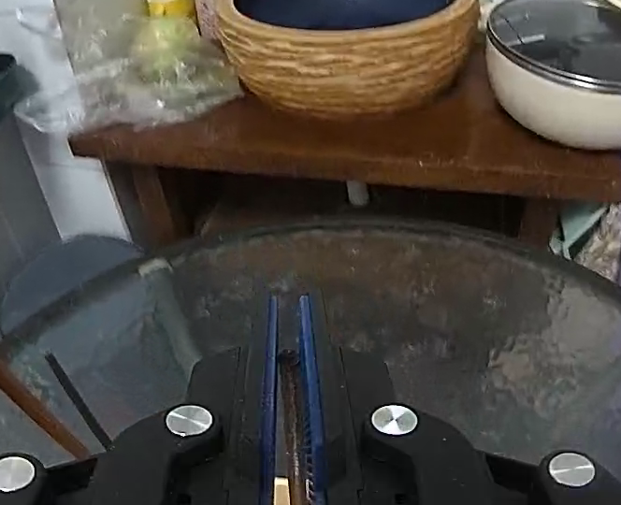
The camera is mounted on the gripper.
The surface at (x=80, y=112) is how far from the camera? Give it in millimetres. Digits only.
809
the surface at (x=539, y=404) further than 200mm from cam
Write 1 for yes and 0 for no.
1
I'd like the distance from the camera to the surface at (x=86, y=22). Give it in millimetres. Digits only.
761
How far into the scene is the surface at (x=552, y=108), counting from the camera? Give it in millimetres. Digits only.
635
